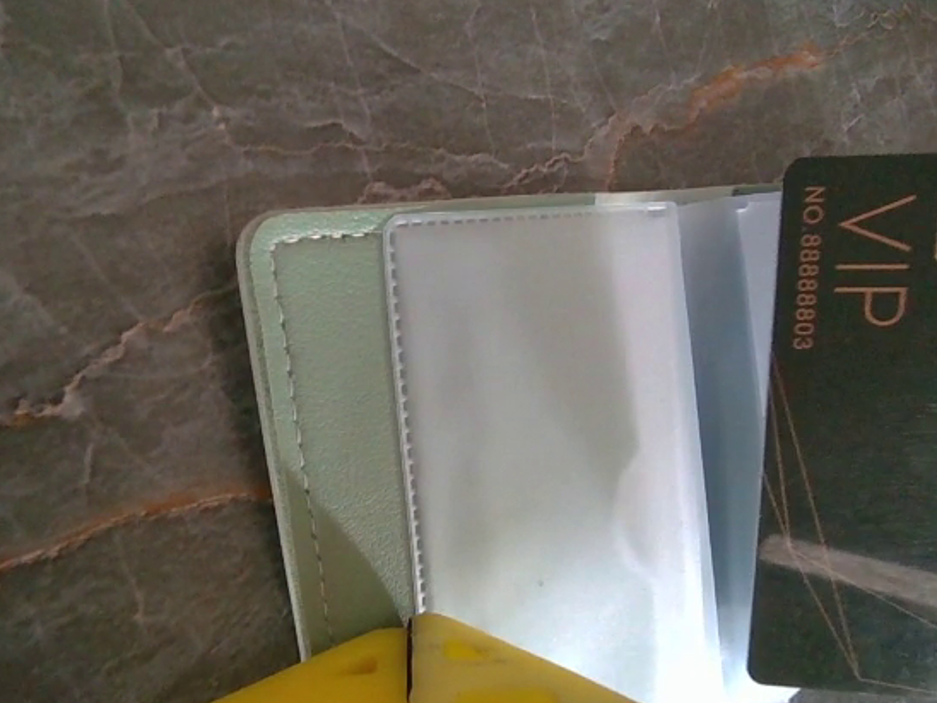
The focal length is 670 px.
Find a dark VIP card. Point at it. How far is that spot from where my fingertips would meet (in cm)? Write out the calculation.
Where the fingertips would meet: at (420, 654), depth ≈ 9.4 cm
Dark VIP card: at (862, 527), depth ≈ 10.6 cm
Forward = object depth - fingertip depth = 10.6 - 9.4 = 1.2 cm
Right of the fingertips ≈ 7.1 cm
Down from the fingertips ≈ -1.5 cm
Total distance = √(forward² + right² + down²) = √(1.2² + 7.1² + (-1.5)²) = 7.4 cm
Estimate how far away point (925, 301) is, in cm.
10.1
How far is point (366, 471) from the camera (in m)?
0.090
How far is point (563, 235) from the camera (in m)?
0.104
